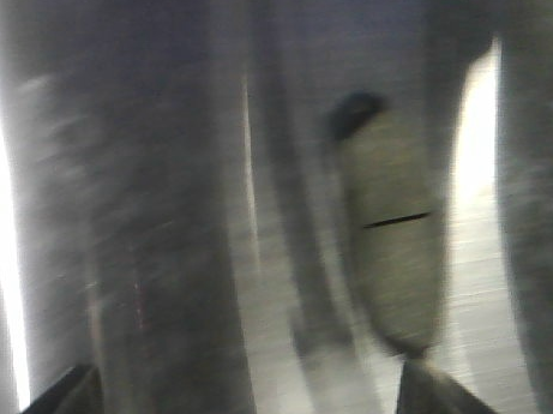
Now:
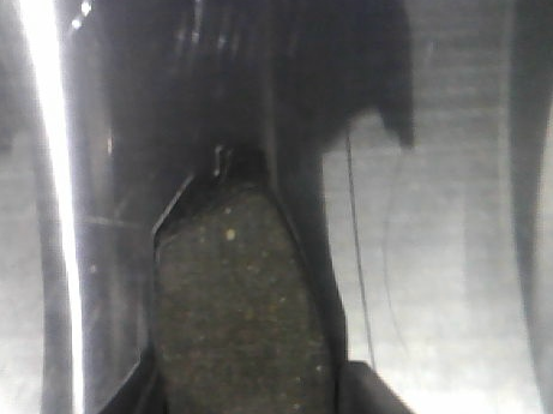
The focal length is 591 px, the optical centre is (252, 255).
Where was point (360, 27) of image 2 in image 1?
[420, 43]
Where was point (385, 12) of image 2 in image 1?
[430, 37]
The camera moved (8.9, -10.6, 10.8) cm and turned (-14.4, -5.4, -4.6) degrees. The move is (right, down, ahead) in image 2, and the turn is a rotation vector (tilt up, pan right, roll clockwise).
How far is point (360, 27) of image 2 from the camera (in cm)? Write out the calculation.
Match in image 1: (420, 43)
Lens distortion: small
Without the rotation = (420, 43) rotated by (14.4, 5.4, 4.6) degrees = (537, -138)
Disparity in x = 537 - 360 = 177 px
Pixels from centre = 537 - 252 = 285 px
Depth = (focal length * move right - pixels from centre * move ahead) / disparity = (591 * 8.9 - 285 * 10.8) / 177 = (5259.9 - 3078) / 177 = 2181.9 / 177 = 12.3 cm
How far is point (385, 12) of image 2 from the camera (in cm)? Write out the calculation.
Match in image 1: (430, 37)
Lens distortion: small
Without the rotation = (430, 37) rotated by (14.4, 5.4, 4.6) degrees = (550, -145)
Disparity in x = 550 - 385 = 165 px
Pixels from centre = 550 - 252 = 298 px
Depth = (focal length * move right - pixels from centre * move ahead) / disparity = (591 * 8.9 - 298 * 10.8) / 165 = (5259.9 - 3218.4) / 165 = 2041.5 / 165 = 12.4 cm
